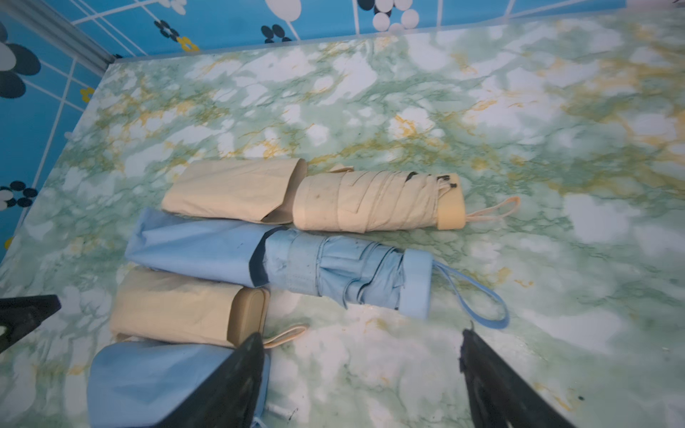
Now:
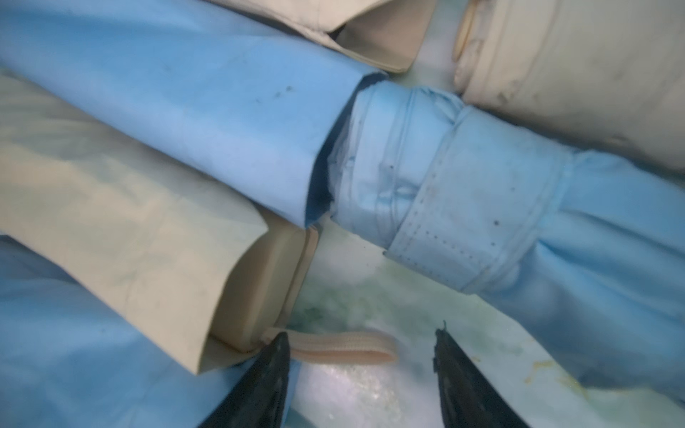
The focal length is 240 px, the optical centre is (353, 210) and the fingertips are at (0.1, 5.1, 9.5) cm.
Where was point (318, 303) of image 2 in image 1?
[275, 327]
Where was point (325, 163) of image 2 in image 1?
[261, 263]
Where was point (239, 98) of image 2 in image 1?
[225, 252]
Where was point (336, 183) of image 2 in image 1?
[266, 269]
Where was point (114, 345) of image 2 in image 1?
[189, 357]
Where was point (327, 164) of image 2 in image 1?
[262, 264]
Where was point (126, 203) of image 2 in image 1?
[194, 296]
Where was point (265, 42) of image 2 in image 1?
[235, 229]
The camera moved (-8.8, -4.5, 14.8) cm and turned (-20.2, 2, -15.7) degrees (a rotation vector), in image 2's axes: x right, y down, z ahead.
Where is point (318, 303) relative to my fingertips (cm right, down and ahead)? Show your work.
Match in image 1: (275, 327)
Lens distortion: small, but non-square pixels can throw off triangulation
Estimated depth ≈ 11.4 cm
Right of the camera ≈ -1.6 cm
Down from the camera ≈ 4.1 cm
Offset = (right, down, depth) - fingertips = (-1.6, 4.1, 11.4) - (0.1, 5.1, 9.5) = (-1.7, -1.0, 1.9) cm
Between the fingers? no
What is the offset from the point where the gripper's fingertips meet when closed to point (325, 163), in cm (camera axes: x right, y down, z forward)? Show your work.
Match in image 1: (261, 263)
Lens distortion: small
With the camera's turn undone = (261, 263) rotated by (20.2, -2, 15.7) degrees = (251, 150)
Parallax in x = 251 - 325 = -74 px
Pixels from centre = 251 - 353 = -102 px
Depth = (focal length · move right - pixels from centre · move ahead) / parallax = (240 · (-8.8) - (-102) · 14.8) / (-74) = (-2112 - (-1509.6)) / (-74) = -602.4 / (-74) = 8.1 cm
Right of the camera = (x - centre x) · depth / focal length = (325 - 353) · 8.1 / 240 = -0.9 cm
Down from the camera = (y - centre y) · depth / focal length = (163 - 210) · 8.1 / 240 = -1.6 cm
Offset = (right, down, depth) - fingertips = (-0.9, -1.6, 8.1) - (0.1, 5.1, 9.5) = (-1.0, -6.7, -1.4) cm
Between the fingers? no
